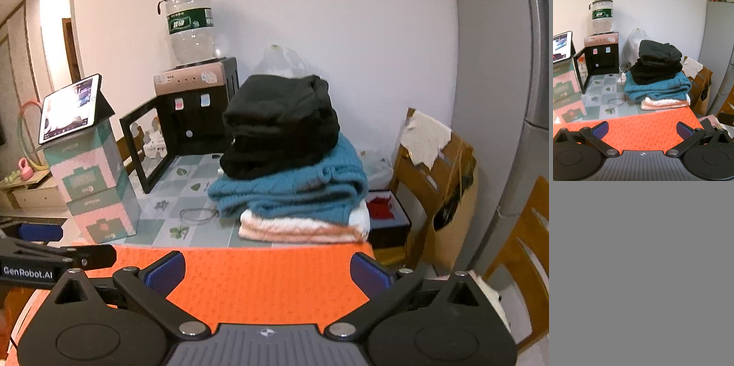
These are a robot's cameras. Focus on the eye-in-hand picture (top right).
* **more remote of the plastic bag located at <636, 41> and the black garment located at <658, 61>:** the plastic bag
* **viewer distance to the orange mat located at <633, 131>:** 0.43 metres
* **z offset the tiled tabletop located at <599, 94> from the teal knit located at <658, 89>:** 0.14 metres
